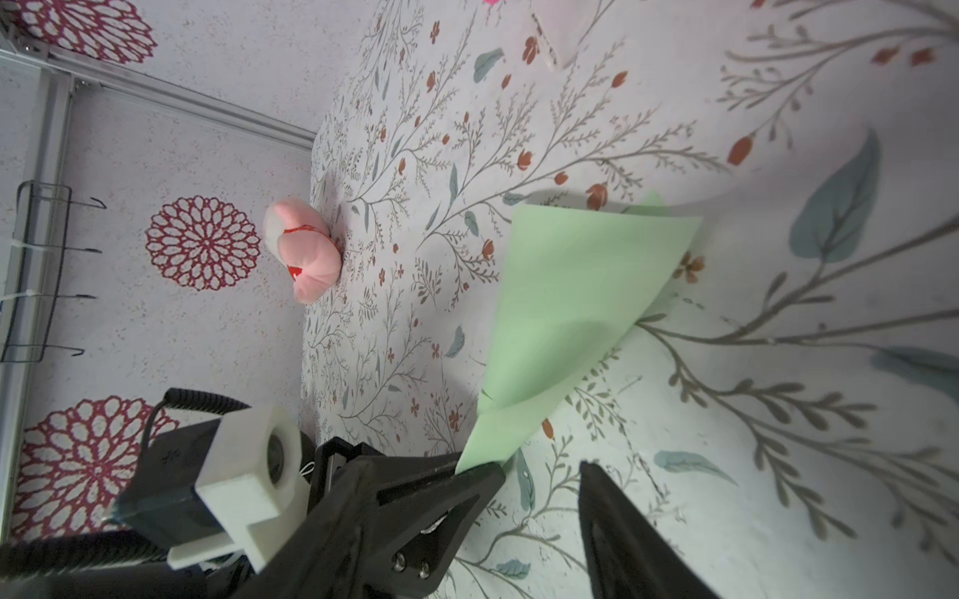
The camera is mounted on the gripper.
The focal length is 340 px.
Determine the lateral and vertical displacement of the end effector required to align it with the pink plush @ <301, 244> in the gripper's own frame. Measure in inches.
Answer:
left 8.4 in, then down 2.0 in
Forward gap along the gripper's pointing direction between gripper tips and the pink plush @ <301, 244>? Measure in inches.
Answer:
13.2 in
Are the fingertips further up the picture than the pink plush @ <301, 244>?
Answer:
no
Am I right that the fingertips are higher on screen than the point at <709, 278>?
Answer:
no
